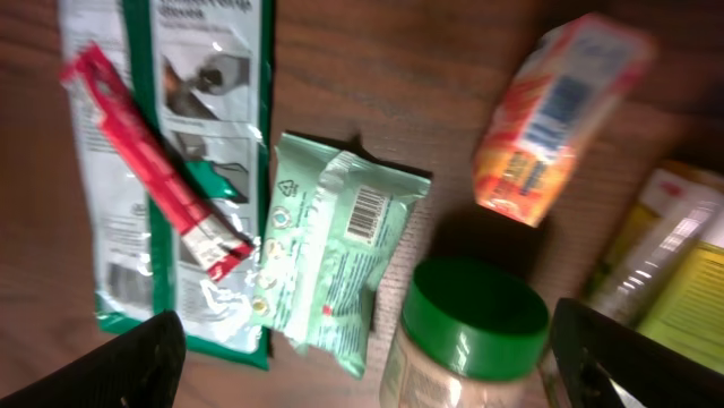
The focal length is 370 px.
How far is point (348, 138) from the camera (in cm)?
20.2
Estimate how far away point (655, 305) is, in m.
0.140
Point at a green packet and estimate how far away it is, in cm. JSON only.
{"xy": [343, 198], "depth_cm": 19.0}
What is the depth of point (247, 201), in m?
0.216
